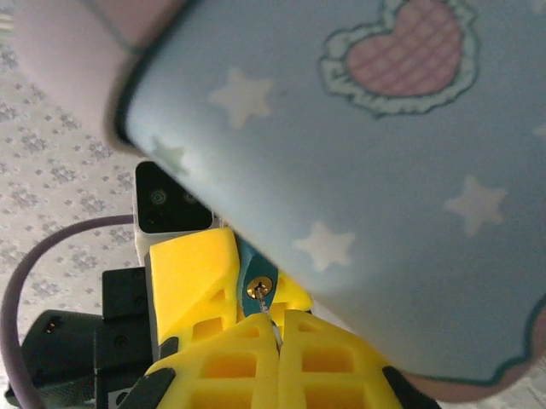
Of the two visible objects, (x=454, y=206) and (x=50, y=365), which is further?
(x=50, y=365)

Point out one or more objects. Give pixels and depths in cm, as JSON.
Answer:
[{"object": "brass keyhole", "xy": [258, 290], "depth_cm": 10.2}, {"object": "teal padlock", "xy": [250, 271], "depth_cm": 9.8}]

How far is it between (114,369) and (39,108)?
74.9 centimetres

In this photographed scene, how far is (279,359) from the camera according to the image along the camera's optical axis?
0.07 metres

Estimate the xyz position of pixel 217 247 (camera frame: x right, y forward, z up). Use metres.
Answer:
(-0.017, 0.103, -0.013)

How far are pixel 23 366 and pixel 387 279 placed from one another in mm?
189

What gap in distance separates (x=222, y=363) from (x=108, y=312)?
0.330ft

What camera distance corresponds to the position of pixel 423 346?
0.05 meters

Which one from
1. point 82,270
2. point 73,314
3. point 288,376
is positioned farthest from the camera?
point 82,270

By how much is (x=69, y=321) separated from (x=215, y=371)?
18.2cm

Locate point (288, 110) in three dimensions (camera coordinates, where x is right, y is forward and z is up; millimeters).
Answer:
(2, 41, 12)

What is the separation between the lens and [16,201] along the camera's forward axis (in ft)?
2.18

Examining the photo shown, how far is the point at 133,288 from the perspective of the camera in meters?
0.16

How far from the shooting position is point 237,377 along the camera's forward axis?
0.07 metres

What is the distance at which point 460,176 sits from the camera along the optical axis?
42 mm

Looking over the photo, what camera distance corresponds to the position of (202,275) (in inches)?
4.00

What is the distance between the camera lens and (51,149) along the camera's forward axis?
689 mm
